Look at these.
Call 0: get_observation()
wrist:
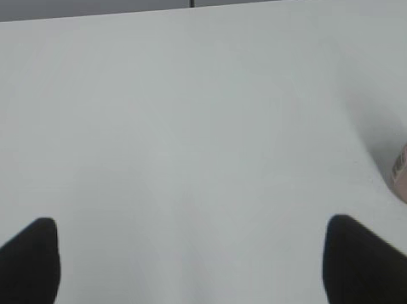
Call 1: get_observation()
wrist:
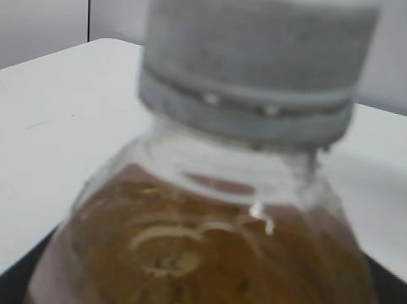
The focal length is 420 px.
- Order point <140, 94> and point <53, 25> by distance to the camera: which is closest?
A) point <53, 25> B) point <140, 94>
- B
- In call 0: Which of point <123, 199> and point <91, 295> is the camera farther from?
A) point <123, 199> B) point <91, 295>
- A
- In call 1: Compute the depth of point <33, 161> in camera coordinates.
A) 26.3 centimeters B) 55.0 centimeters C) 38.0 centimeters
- C
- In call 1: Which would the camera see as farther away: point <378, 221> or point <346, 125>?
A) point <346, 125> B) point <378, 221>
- A
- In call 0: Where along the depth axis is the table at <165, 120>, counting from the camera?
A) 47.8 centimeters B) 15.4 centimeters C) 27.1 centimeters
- A
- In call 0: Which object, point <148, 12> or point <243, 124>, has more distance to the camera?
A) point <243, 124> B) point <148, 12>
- B
